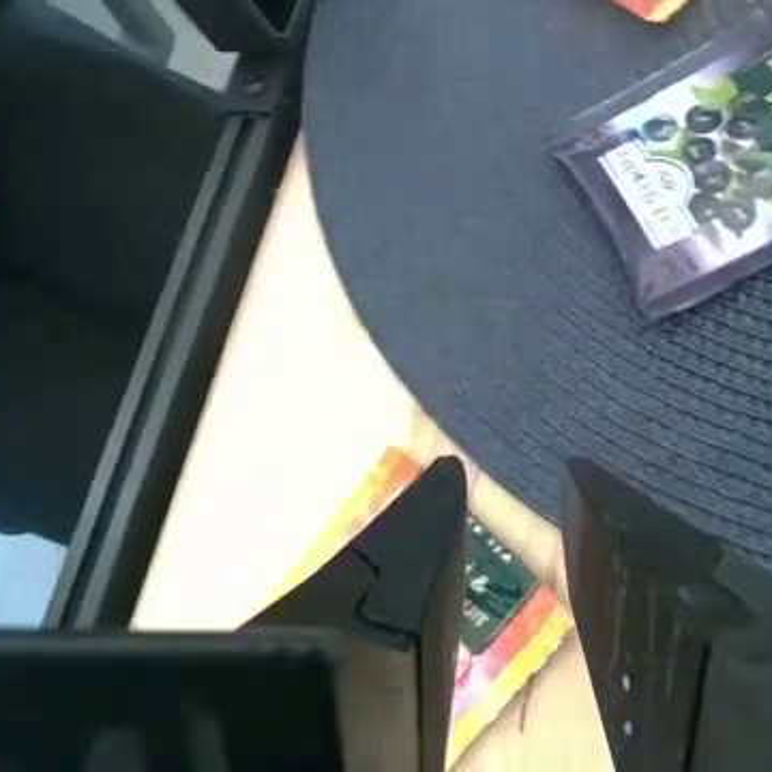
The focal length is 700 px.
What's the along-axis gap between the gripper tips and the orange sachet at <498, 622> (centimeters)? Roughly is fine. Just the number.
4
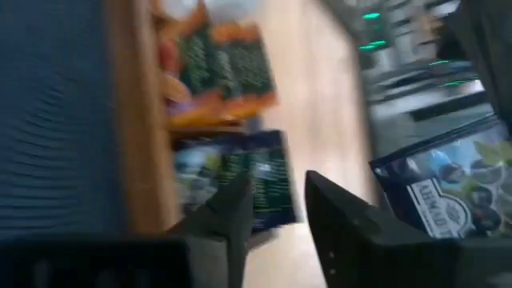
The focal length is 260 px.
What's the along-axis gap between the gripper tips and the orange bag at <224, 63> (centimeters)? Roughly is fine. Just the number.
10
